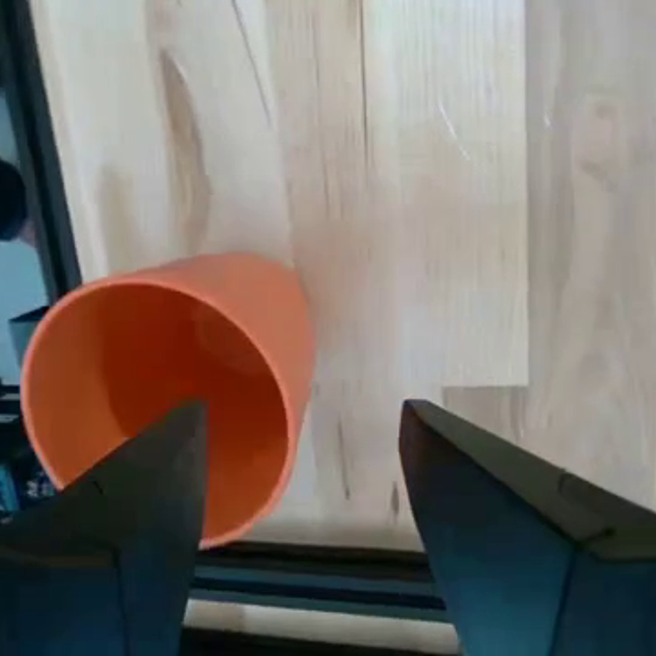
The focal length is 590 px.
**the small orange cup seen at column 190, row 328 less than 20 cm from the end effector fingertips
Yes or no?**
Yes

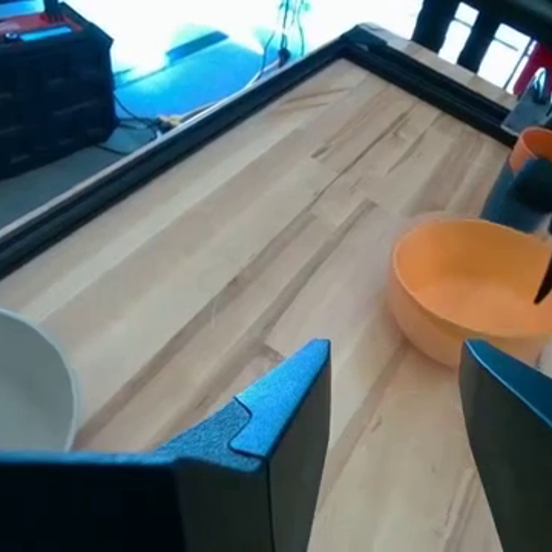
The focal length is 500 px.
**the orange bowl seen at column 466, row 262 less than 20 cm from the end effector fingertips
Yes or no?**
No

